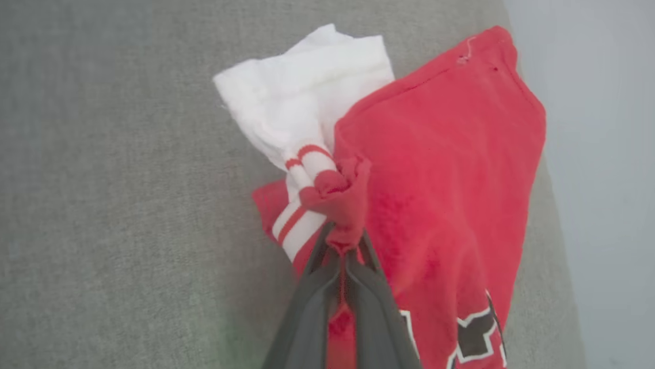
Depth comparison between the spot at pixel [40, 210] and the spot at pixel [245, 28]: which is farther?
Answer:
Looks like the spot at pixel [245, 28].
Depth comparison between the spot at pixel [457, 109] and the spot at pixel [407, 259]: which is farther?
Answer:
Looks like the spot at pixel [457, 109].
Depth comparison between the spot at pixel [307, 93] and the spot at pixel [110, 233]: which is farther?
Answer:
Looks like the spot at pixel [307, 93].
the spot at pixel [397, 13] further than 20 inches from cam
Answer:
no
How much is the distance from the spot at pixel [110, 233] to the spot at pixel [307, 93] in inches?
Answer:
About 4.4 inches.
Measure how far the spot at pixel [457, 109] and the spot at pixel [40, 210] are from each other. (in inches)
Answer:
~9.5 inches
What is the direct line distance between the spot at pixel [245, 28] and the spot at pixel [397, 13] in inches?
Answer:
4.4 inches
